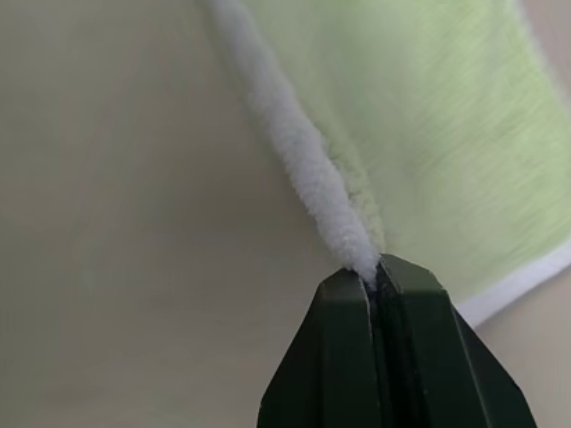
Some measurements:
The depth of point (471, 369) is 63 mm.
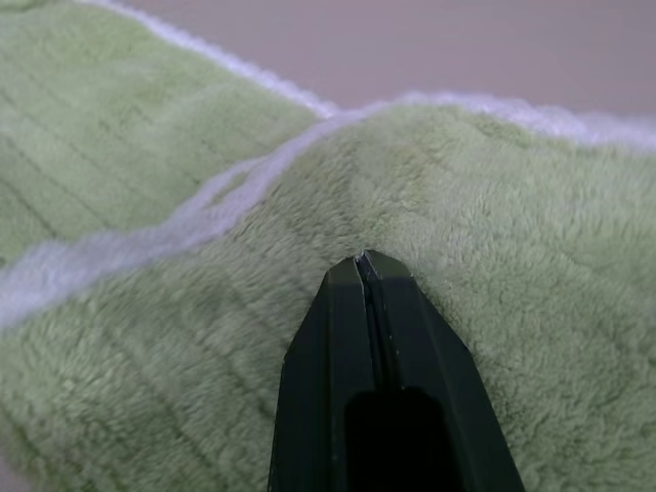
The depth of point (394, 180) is 106 mm.
